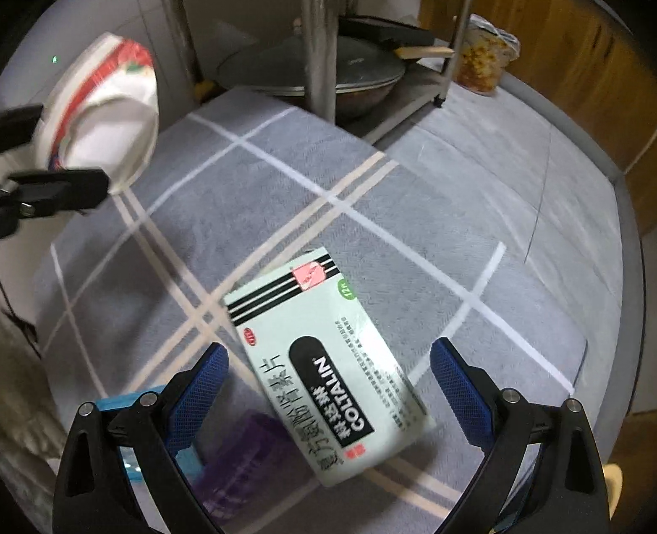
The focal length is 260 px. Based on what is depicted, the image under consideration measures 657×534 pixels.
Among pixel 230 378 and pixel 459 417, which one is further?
pixel 230 378

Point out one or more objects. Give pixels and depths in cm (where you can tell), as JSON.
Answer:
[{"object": "mat", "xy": [435, 230], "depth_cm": 18.4}, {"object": "medicine box", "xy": [326, 365], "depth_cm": 13.0}, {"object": "paper bag", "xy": [108, 121]}]

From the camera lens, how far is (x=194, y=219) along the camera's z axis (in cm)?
19.0

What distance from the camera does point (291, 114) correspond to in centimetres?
24.0

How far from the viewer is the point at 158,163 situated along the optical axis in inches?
8.66

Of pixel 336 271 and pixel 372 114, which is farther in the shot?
pixel 372 114

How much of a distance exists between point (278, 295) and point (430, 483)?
0.158 metres

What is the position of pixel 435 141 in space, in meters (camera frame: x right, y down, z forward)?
(0.272, -0.322, 0.564)

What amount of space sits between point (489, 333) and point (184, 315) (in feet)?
0.707

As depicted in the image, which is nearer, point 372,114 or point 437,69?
point 372,114

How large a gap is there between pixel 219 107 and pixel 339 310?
28.7 centimetres

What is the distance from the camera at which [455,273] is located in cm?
17.0

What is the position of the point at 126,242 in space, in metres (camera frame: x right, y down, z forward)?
(-0.184, -0.024, 0.182)

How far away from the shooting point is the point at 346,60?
304 mm

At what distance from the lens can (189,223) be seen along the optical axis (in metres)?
0.189

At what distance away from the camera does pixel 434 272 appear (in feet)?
0.559

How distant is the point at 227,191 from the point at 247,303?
0.108 metres

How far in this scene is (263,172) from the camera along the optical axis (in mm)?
207
